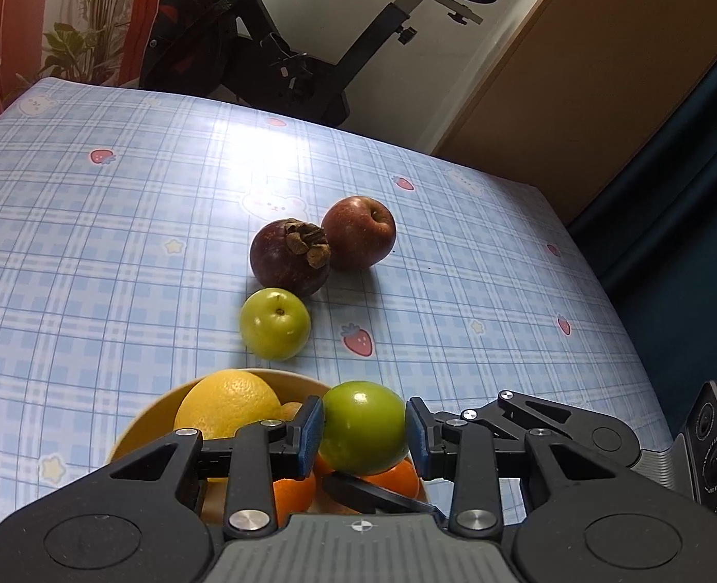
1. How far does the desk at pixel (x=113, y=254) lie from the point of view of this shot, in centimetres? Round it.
25
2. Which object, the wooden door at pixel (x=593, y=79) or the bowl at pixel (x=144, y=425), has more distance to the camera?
wooden door
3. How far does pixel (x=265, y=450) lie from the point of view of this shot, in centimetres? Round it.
9
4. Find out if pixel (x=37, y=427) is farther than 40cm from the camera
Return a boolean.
False
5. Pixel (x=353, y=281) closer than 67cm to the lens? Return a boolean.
True
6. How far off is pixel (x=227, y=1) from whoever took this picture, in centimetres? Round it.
78
